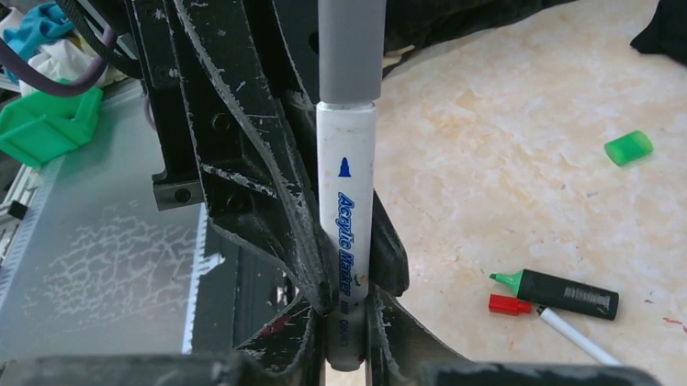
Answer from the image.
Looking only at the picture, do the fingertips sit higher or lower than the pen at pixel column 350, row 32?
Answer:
lower
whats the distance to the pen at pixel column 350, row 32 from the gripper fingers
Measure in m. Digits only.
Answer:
0.093
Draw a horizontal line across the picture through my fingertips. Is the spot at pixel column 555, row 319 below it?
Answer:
yes
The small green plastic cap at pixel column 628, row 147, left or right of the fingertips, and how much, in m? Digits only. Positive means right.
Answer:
0.257
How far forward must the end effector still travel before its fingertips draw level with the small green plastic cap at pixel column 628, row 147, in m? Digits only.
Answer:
0.213
